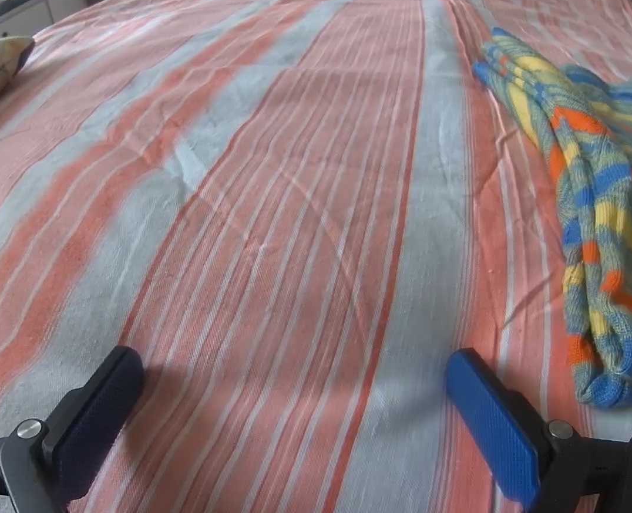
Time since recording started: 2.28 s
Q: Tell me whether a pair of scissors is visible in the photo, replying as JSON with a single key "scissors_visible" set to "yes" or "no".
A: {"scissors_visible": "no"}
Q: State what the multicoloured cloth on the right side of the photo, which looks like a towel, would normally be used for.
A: Drying or wiping things
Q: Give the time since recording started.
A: 2.28 s
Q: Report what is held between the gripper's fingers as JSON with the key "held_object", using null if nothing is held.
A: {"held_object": null}
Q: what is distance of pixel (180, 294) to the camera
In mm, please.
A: Around 110 mm.
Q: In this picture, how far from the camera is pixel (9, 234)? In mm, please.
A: Around 125 mm.
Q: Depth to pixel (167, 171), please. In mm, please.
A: Around 148 mm.
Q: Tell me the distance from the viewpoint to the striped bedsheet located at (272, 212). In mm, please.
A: Around 132 mm.
